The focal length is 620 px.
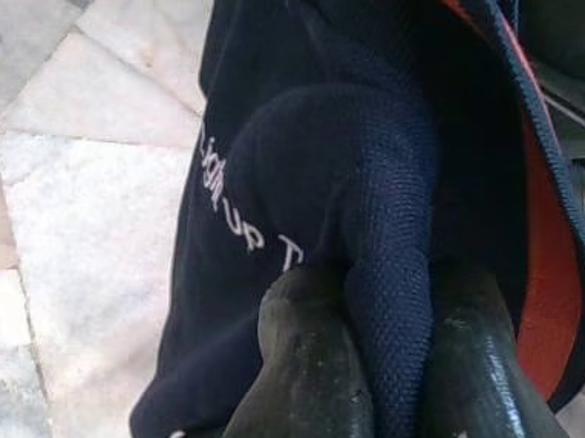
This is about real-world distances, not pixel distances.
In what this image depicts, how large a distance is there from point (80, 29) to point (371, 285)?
1.107 metres

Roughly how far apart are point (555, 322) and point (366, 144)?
0.052m

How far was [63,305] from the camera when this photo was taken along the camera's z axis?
2.758 feet

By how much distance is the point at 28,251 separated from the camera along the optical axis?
86.4 cm

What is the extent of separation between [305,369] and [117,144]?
968 millimetres

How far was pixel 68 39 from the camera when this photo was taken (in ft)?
3.451

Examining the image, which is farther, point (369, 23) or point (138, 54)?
point (138, 54)

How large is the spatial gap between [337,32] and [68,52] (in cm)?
103.6

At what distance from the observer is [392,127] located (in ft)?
0.291

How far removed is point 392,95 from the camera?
92 mm

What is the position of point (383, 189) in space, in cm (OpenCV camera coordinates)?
(1.2, -0.4, 8.2)

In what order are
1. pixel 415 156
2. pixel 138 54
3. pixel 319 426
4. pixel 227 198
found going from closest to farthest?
pixel 319 426
pixel 415 156
pixel 227 198
pixel 138 54

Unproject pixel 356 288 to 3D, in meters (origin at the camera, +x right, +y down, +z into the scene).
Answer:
(0.008, 0.008, 0.072)

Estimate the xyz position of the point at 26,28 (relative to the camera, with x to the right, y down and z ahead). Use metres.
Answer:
(-0.430, -0.307, 1.041)

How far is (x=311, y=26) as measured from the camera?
4.25 inches

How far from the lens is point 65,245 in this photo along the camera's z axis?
2.893 feet

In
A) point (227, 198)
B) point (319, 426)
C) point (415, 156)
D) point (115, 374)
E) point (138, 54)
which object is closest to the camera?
point (319, 426)

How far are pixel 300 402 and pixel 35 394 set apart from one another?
0.815 metres

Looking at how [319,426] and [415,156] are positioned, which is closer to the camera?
[319,426]

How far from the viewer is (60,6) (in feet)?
3.535

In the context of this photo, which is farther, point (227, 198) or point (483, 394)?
point (227, 198)

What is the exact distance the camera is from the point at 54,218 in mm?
898
